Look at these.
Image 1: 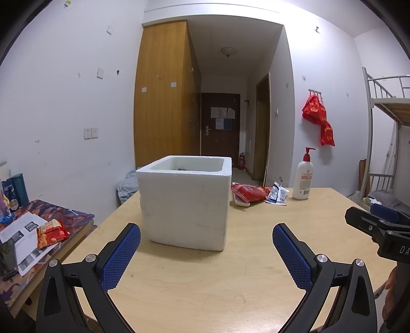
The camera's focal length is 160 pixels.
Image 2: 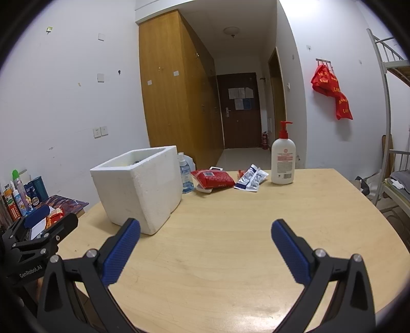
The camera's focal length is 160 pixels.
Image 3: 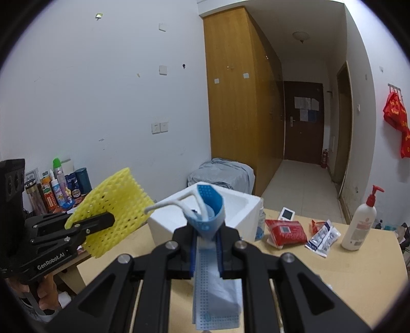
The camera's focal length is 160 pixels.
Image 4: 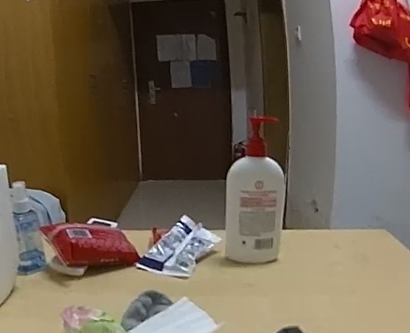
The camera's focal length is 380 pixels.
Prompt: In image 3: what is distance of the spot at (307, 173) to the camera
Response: 2.74 meters

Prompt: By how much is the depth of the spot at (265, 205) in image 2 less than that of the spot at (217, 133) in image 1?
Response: 3.70 meters

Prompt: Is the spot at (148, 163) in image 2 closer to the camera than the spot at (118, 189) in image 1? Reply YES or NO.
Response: YES

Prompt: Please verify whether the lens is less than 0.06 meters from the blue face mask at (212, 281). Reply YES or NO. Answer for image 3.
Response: NO

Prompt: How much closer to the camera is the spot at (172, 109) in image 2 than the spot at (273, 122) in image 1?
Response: 0.44 meters

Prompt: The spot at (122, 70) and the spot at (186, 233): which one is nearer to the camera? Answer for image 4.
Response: the spot at (186, 233)

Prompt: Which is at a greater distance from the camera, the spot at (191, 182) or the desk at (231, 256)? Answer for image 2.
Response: the spot at (191, 182)

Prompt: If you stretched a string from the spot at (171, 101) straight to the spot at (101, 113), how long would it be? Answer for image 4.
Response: 1.73 meters

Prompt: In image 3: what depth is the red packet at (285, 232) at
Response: 0.34 meters

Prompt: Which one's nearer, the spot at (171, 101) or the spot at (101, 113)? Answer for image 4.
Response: the spot at (101, 113)

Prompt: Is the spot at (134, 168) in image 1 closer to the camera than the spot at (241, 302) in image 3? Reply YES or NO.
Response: NO

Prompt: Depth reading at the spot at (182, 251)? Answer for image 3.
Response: 0.08 meters

